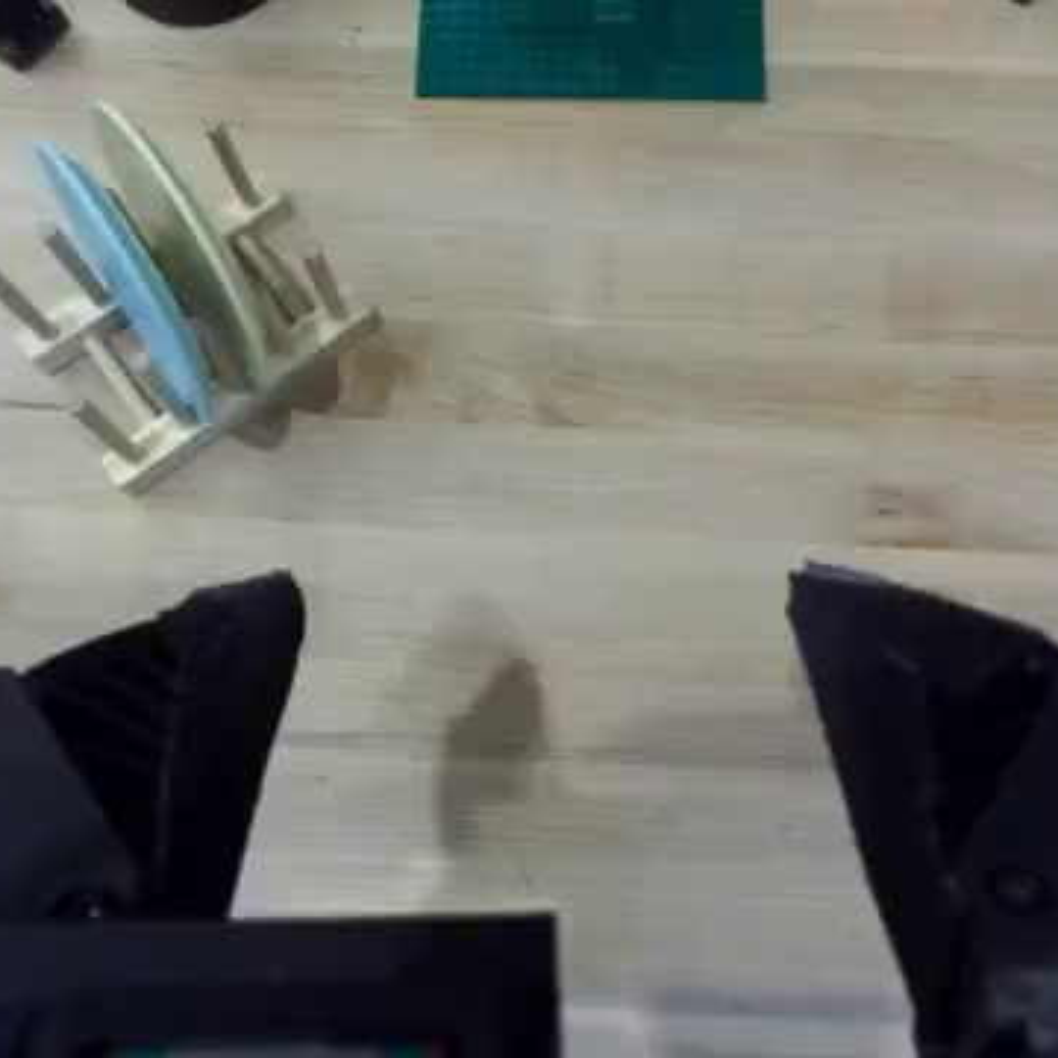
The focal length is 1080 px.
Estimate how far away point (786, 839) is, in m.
0.411
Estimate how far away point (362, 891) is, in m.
0.407
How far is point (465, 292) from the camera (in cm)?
46.9
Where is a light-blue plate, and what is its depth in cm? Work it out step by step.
Location: (98, 221)
Opposite edges: (57, 151), (210, 409)
Apparent span = √((210 - 57)² + (409 - 151)²) = 300 px
True span ≈ 9.7 cm
Distance = focal length × true span / apparent span = 1080 × 9.7 / 300 = 34.9 cm
